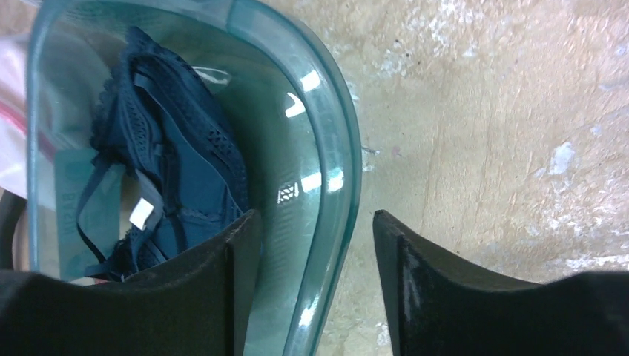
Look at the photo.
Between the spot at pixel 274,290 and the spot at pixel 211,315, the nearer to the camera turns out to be the spot at pixel 211,315.
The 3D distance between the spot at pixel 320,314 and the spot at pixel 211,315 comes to 3 inches.
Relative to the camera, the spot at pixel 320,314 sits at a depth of 6 inches.
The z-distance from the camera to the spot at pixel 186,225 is 10 inches.
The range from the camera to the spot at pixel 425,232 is 8 inches.
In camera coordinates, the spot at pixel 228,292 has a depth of 4 inches.
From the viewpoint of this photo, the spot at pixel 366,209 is 8 inches away.
